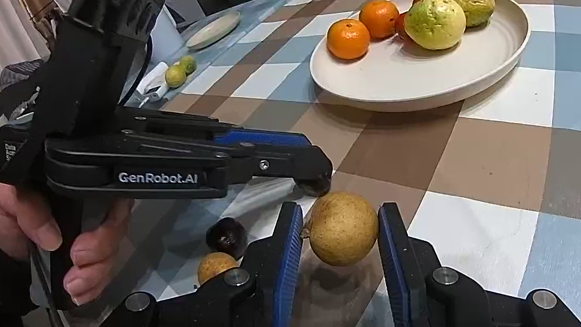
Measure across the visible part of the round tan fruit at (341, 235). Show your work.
Actual span ≈ 2.8 cm
Edges: (341, 191), (341, 266)
Span in the image = 266 − 191 = 75 px
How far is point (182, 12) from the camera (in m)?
3.004
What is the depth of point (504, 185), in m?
0.167
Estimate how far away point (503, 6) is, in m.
0.271
